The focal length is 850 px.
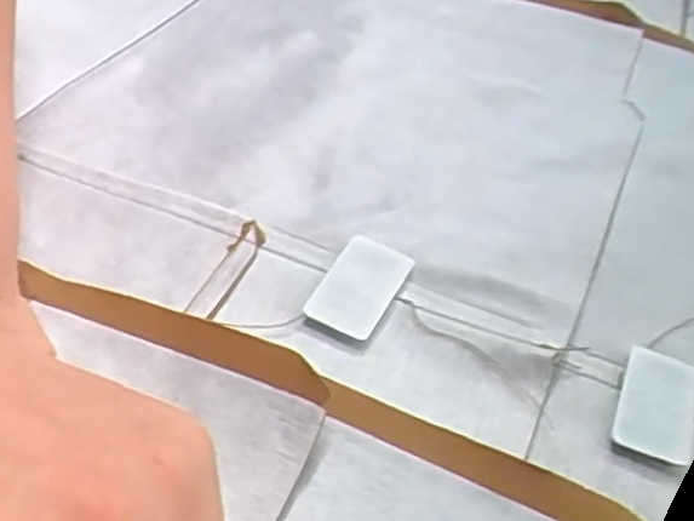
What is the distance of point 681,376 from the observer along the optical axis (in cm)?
22.4

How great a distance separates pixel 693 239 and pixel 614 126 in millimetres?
61

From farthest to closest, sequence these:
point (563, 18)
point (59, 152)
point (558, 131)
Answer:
point (563, 18) > point (558, 131) > point (59, 152)

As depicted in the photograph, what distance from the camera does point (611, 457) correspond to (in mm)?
207

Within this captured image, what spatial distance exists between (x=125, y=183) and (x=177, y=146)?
29 mm

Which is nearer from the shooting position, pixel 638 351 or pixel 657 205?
pixel 638 351

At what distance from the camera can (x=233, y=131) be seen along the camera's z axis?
0.928 ft

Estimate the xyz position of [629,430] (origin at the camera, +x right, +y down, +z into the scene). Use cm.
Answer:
(6.9, 4.1, 20.9)

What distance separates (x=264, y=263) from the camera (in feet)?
0.772

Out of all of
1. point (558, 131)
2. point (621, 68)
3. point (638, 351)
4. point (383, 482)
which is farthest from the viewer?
point (621, 68)

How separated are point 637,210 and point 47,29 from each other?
22.2 centimetres

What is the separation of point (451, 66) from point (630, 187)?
8.8cm

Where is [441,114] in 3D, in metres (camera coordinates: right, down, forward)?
(0.034, -0.052, 0.306)

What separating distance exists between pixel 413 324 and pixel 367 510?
5.8 centimetres

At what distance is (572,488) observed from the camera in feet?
0.630

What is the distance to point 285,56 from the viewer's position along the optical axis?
0.326 metres

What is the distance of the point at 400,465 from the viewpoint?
19.3 centimetres

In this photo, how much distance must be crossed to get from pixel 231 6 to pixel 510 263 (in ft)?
0.629

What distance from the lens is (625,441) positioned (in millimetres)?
207

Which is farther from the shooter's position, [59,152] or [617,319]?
[59,152]

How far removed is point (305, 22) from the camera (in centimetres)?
34.5

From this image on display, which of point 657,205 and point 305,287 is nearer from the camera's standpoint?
point 305,287

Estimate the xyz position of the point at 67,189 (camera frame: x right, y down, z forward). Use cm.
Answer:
(-8.3, -2.1, 25.1)
